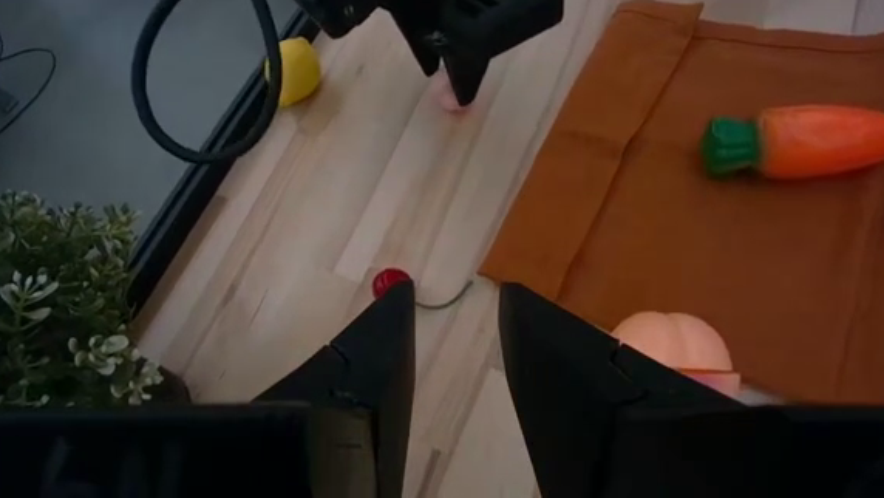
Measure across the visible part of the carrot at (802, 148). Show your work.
Actual size: about 3.7 cm
Edge pixels: (802, 105), (802, 177)
Apparent size = 177 - 105 = 72 px
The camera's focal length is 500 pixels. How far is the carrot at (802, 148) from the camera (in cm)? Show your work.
Distance = focal length * actual size / apparent size = 500 * 3.7 / 72 = 25.7 cm
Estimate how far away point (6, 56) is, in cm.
259.4
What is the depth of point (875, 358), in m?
0.223
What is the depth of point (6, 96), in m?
2.404
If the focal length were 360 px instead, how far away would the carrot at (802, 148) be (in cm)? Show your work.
Distance = focal length * actual size / apparent size = 360 * 3.7 / 72 = 18.5 cm
